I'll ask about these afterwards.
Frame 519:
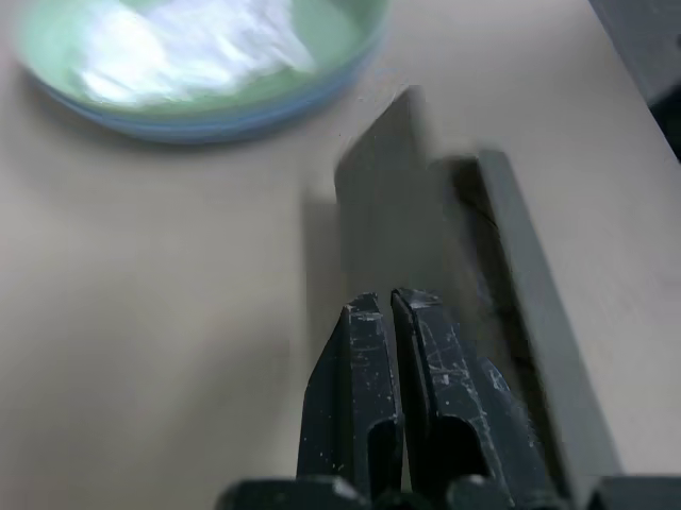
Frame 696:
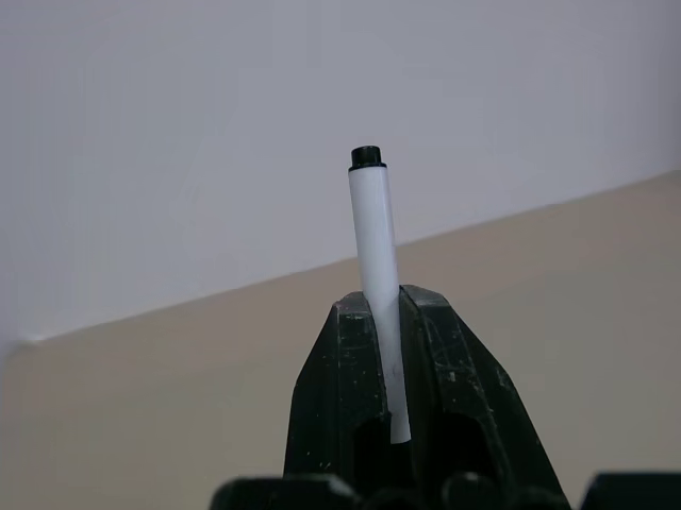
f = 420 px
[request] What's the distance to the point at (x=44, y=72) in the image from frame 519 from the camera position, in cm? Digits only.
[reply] 20
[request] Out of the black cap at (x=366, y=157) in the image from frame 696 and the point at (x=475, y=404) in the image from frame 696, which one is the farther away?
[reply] black cap at (x=366, y=157) in the image from frame 696
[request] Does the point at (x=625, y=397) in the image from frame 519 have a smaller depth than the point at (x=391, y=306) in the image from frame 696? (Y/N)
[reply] N
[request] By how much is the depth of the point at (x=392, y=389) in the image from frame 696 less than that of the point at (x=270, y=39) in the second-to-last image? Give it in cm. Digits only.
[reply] 15
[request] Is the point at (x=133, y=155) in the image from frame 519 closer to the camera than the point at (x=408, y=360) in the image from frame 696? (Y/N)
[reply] N
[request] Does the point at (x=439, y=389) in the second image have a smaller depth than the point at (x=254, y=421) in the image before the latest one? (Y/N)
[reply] Y
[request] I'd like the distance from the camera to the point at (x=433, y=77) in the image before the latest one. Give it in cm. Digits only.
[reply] 23
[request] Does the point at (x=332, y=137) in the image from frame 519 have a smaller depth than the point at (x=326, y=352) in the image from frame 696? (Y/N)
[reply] N
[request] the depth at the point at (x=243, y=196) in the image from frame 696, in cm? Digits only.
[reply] 55
